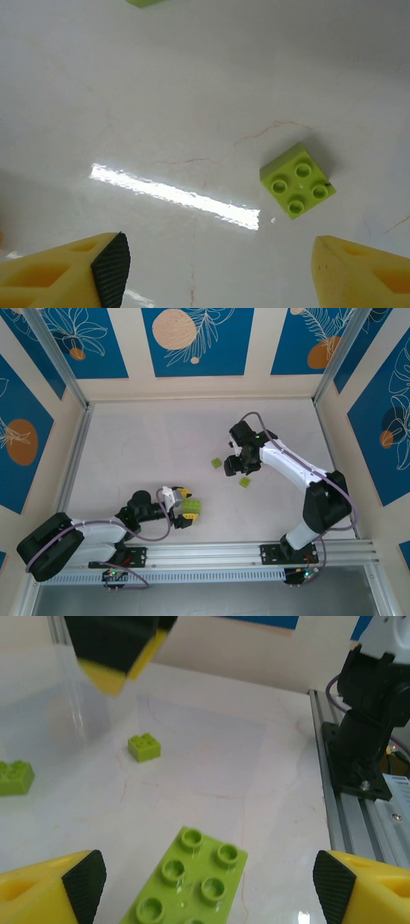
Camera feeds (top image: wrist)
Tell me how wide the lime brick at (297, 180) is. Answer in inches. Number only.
1.2
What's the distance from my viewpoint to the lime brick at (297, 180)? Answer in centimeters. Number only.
17.0
